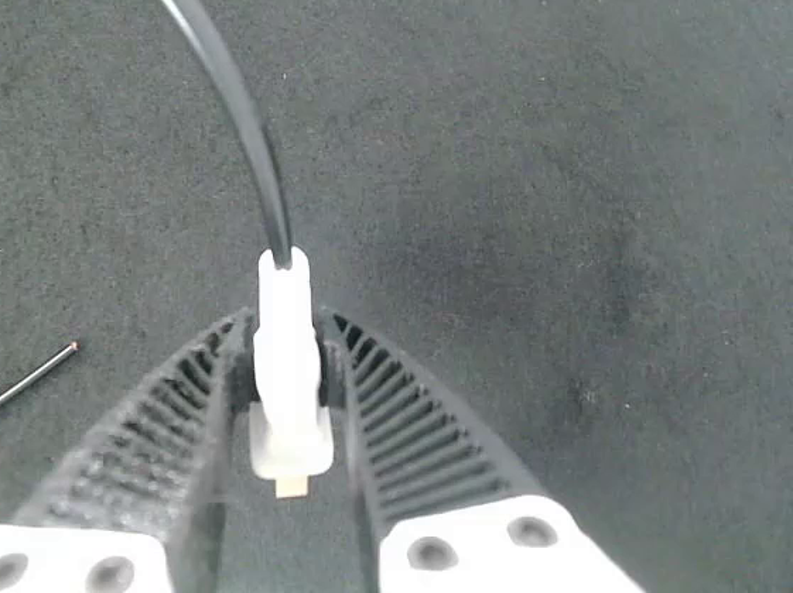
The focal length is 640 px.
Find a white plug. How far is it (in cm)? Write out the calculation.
Position in the image: (291, 444)
Edges: (282, 270), (294, 495)
Span in pixels = √((294 - 282)² + (495 - 270)²) = 225 px
Real span ≈ 4.7 cm
Distance from the camera = focal length × real span / span in pixels = 640 × 4.7 / 225 = 13.4 cm
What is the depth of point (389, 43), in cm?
24.0
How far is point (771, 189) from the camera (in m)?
0.24
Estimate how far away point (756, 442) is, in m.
0.22
